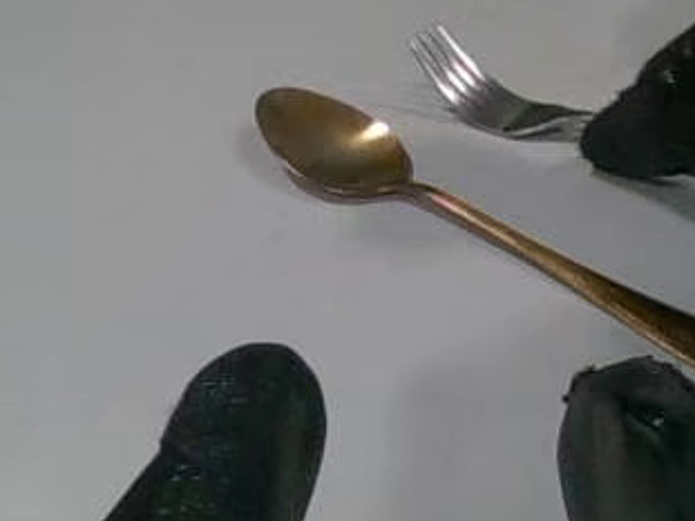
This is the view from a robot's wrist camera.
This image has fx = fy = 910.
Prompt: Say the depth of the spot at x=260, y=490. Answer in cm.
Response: 6.7 cm

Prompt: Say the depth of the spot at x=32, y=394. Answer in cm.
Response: 25.3 cm

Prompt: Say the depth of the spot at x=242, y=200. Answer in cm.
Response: 30.6 cm

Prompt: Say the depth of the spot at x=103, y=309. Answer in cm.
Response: 27.4 cm

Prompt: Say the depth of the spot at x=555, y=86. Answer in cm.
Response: 35.5 cm

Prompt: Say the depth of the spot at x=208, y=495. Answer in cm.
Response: 6.5 cm

